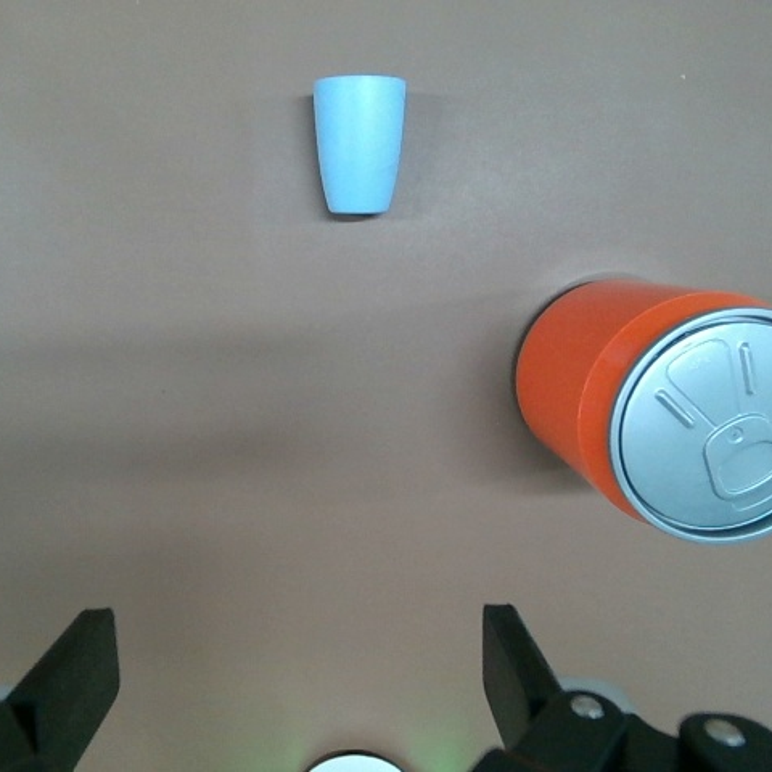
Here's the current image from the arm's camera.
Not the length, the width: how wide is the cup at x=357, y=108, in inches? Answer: 2.8 inches
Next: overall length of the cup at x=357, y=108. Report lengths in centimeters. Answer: 10.8 centimeters
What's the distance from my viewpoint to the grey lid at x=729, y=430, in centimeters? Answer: 41.2 centimeters
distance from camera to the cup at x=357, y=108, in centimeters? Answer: 49.8 centimeters
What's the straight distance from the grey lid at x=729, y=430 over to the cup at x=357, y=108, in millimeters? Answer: 363 millimeters
